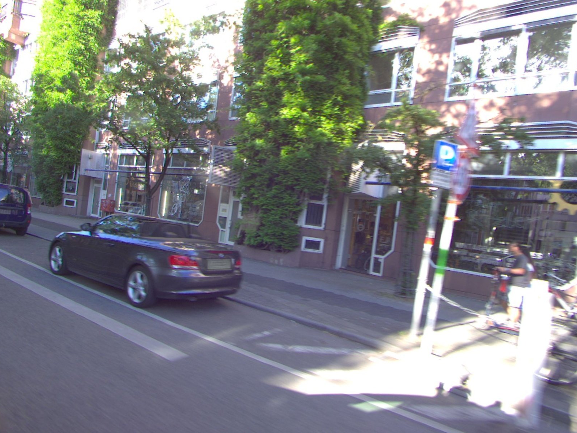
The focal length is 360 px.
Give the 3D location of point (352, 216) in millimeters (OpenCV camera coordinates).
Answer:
(2479, 1, 13782)

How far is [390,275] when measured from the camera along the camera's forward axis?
12.1 m

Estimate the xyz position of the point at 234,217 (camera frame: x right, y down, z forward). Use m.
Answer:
(-2.54, 0.06, 16.82)

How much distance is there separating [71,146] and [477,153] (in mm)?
25941

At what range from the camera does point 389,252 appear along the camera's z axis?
14.2 m

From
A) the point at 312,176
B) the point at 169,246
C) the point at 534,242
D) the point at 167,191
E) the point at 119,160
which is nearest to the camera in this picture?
the point at 169,246

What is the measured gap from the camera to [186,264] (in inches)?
209

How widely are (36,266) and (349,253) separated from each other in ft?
33.0

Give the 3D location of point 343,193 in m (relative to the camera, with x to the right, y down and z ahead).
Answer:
(2.03, -0.79, 13.10)

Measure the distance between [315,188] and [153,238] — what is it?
7.15m

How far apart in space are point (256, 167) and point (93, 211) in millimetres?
17218

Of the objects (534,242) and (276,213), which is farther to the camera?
(276,213)

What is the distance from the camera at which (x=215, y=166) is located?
1586cm

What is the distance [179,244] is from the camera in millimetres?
5480

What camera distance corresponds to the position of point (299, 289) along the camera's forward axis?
844 cm

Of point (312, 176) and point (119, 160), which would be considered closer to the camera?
point (312, 176)

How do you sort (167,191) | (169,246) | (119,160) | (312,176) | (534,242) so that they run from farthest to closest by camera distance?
1. (119,160)
2. (167,191)
3. (312,176)
4. (534,242)
5. (169,246)

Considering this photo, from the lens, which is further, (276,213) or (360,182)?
(276,213)

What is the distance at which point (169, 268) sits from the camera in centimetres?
524

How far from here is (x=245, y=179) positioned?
13503 millimetres

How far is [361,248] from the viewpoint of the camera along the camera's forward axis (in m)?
14.6

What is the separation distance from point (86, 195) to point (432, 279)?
2338 cm

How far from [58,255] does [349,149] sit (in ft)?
21.6
